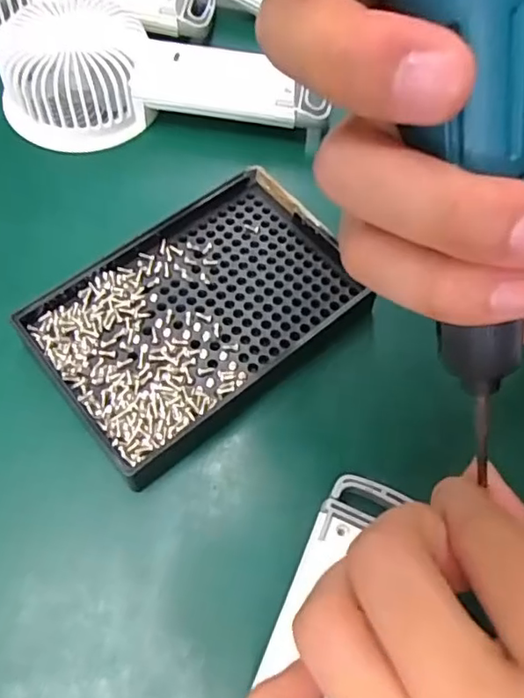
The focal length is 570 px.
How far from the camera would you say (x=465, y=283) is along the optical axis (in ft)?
0.401

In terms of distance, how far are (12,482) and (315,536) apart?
1.459 ft

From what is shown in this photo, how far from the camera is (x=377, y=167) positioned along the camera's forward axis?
4.63 inches

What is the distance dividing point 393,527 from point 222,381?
0.360 ft

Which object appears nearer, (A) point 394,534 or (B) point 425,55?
(B) point 425,55

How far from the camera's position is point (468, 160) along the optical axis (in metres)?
0.118

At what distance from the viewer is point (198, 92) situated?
29.8cm

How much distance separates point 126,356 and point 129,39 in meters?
0.175

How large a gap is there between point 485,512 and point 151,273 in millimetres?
170

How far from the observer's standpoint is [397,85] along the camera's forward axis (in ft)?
0.348

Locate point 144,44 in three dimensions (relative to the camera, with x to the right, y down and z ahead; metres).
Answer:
(-0.062, -0.161, 0.296)

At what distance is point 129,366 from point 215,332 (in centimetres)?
4.0

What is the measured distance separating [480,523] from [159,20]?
12.76 inches

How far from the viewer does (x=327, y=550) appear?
0.197 metres

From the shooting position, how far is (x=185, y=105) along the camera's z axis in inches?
11.84

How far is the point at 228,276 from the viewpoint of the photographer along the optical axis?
0.853 feet

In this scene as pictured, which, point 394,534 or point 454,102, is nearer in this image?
point 454,102

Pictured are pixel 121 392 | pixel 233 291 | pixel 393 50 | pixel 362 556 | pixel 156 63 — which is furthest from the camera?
pixel 156 63

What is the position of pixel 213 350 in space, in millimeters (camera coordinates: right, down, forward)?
(-21, 1, 243)

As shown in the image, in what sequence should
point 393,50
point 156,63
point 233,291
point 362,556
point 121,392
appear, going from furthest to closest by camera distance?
point 156,63 > point 233,291 > point 121,392 > point 362,556 > point 393,50

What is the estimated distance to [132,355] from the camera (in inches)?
9.38

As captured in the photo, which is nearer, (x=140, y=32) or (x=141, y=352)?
(x=141, y=352)

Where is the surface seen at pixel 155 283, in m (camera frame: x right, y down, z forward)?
(-0.049, -0.030, 0.255)
